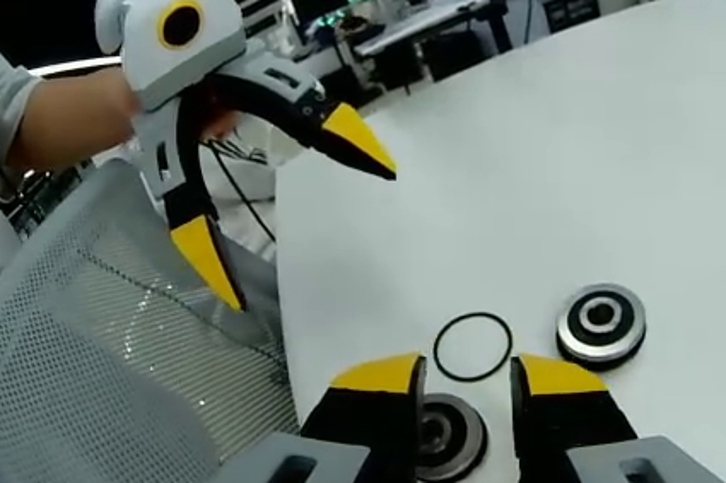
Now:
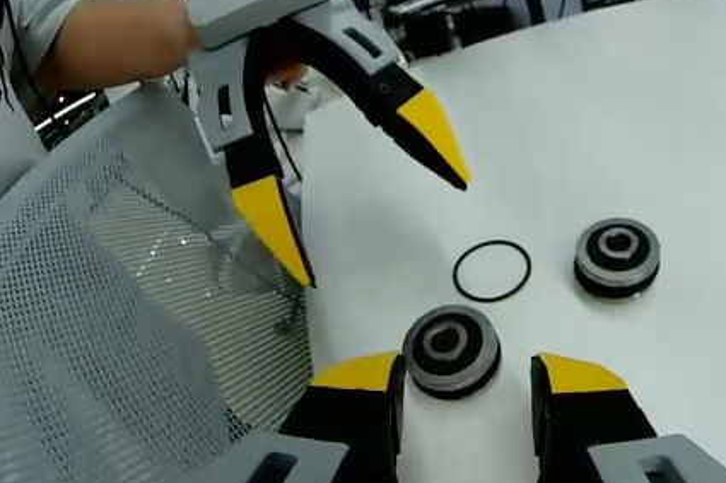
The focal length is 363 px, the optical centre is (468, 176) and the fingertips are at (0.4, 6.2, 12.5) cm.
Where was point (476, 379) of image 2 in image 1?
[466, 465]
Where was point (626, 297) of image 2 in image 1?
[613, 368]
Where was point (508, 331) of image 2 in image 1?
[494, 411]
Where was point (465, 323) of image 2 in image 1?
[449, 414]
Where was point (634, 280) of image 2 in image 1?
[620, 352]
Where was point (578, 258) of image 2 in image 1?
[560, 334]
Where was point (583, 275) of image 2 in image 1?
[567, 353]
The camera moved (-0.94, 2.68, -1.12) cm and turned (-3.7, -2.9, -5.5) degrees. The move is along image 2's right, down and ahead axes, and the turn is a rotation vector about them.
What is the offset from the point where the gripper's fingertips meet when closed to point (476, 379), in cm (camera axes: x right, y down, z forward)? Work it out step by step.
In image 1: (466, 465)
Lens distortion: too large to triangulate
Estimated depth ≈ 12.6 cm
Right of the camera ≈ 0.3 cm
Down from the camera ≈ 7.9 cm
From the fingertips = (right, down, depth) - fingertips = (0.3, 7.9, 12.6) - (0.4, 6.2, 12.5) = (-0.1, 1.7, 0.1) cm
Would closing now pinch that exact spot? maybe
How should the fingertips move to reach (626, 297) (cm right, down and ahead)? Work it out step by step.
In image 1: (613, 368)
Lens distortion: too large to triangulate
Estimated depth ≈ 14.8 cm
Right of the camera ≈ 7.2 cm
Down from the camera ≈ 5.5 cm
From the fingertips = (right, down, depth) - fingertips = (7.2, 5.5, 14.8) - (0.4, 6.2, 12.5) = (6.8, -0.7, 2.3) cm
Would closing now pinch that exact spot? no
